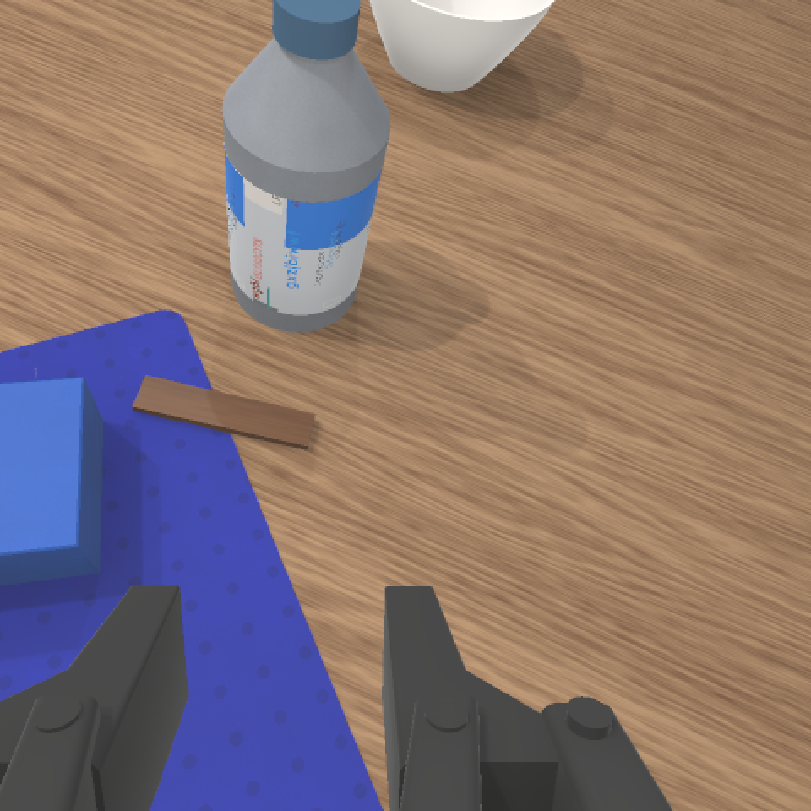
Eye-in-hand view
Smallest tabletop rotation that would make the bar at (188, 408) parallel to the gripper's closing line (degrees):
10°
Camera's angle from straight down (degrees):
31°
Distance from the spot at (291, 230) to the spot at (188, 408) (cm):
9.5 centimeters
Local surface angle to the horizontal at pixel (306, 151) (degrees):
55°
